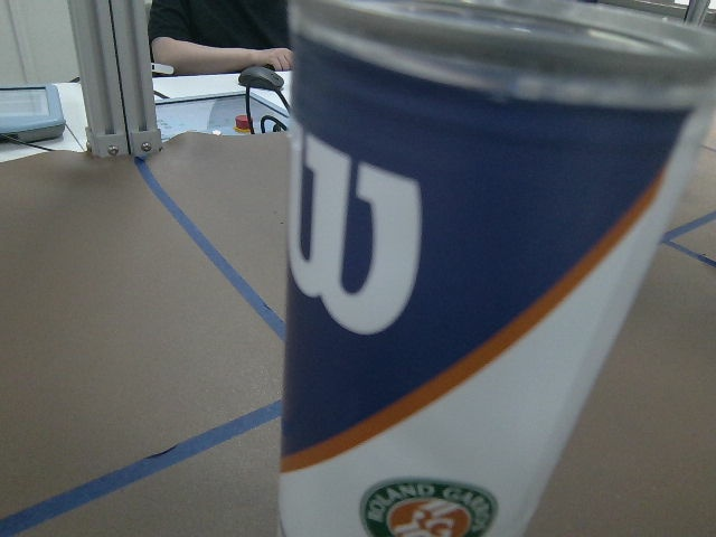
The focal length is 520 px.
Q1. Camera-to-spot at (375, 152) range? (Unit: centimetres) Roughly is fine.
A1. 8

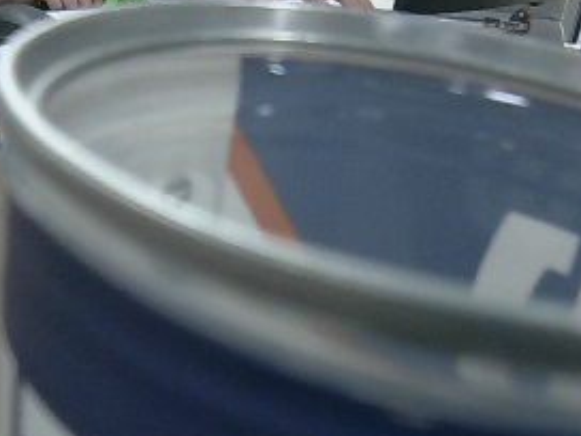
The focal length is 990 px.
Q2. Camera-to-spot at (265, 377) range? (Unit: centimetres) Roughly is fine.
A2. 11

